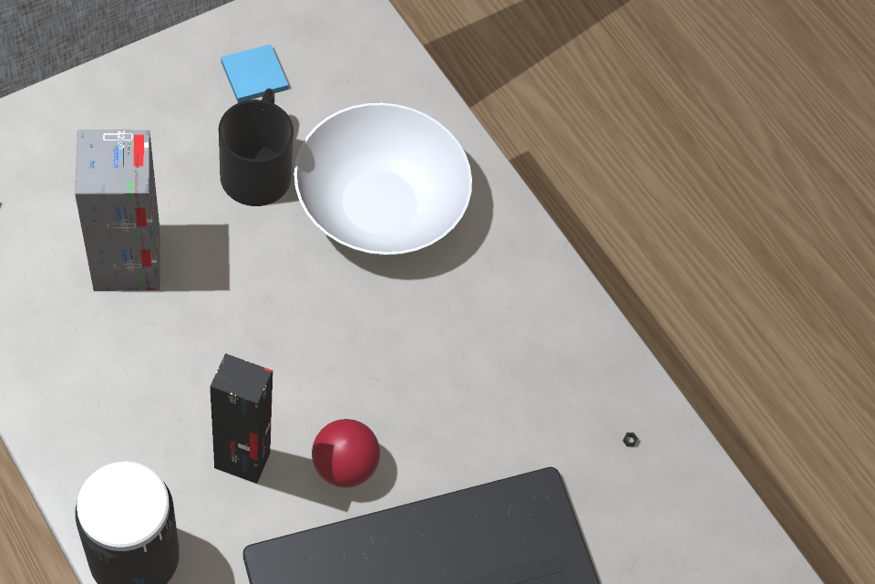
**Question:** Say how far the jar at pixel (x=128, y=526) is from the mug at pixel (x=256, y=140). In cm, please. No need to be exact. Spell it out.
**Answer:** Fifty-one centimetres

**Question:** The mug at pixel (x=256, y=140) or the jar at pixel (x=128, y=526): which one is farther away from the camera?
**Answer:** The mug

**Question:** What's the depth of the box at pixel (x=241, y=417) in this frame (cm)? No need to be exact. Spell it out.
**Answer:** One hundred thirty-five centimetres

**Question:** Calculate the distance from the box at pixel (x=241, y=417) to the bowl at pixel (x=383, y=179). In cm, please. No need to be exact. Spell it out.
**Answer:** Forty-one centimetres

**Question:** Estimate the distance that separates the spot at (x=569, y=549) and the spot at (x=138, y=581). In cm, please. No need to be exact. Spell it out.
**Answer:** Forty-one centimetres

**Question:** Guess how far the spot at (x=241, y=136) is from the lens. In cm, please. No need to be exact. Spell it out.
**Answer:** One hundred sixty-four centimetres

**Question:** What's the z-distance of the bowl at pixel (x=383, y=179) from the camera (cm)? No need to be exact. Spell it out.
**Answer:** One hundred sixty-six centimetres

